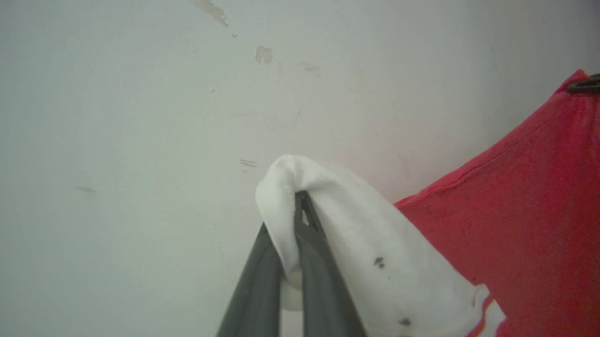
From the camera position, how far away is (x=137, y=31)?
0.190 metres

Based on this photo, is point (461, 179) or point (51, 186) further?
point (461, 179)

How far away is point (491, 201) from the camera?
0.223m

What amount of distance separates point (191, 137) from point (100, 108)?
7.5 centimetres

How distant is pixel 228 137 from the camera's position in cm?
19.9

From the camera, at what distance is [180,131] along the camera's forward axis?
0.632 feet

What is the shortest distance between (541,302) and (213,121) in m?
0.348

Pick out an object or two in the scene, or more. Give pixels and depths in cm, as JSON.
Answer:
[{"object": "red fabric shirt", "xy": [516, 210], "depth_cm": 21.8}]

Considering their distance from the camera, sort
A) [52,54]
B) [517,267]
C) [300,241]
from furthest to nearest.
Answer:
[517,267] → [52,54] → [300,241]

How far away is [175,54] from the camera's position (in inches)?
7.56

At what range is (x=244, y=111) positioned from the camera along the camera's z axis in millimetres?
200

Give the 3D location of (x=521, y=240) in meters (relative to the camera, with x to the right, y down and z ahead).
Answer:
(0.219, 0.078, 0.217)

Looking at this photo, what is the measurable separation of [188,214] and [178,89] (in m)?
0.105

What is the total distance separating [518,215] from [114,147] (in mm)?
372

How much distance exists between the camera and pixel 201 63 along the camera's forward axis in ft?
0.636

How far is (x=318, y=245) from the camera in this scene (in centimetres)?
7.2

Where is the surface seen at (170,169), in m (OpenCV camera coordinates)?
(-0.105, 0.006, 0.191)

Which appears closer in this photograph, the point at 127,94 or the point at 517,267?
the point at 127,94
